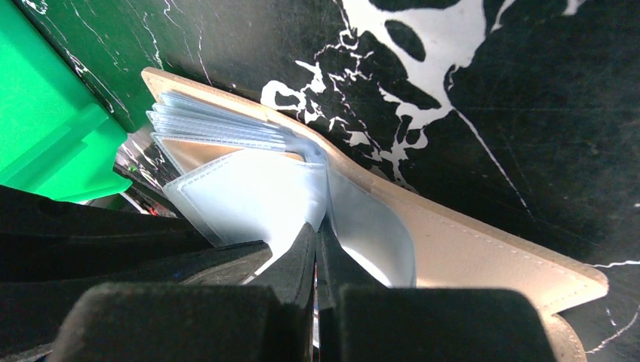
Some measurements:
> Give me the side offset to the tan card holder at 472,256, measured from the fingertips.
43 mm to the right.
